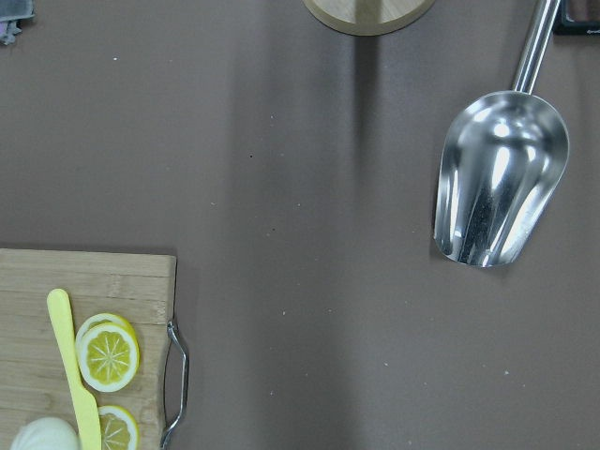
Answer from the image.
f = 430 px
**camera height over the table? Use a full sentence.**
The camera is 406 mm above the table.

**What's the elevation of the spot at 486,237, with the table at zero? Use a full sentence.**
Measured up from the table, the spot at 486,237 is at 18 mm.

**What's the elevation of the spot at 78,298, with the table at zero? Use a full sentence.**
The spot at 78,298 is 17 mm above the table.

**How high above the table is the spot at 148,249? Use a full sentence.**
Measured up from the table, the spot at 148,249 is at 0 mm.

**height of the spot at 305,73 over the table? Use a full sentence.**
The spot at 305,73 is 0 mm above the table.

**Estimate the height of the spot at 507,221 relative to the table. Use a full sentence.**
Relative to the table, the height of the spot at 507,221 is 22 mm.

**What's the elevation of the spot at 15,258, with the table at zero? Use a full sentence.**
Relative to the table, the height of the spot at 15,258 is 15 mm.

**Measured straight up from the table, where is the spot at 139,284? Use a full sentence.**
Relative to the table, the height of the spot at 139,284 is 17 mm.

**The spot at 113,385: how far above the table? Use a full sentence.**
Measured up from the table, the spot at 113,385 is at 34 mm.

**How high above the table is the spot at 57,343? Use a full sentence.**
Relative to the table, the height of the spot at 57,343 is 17 mm.

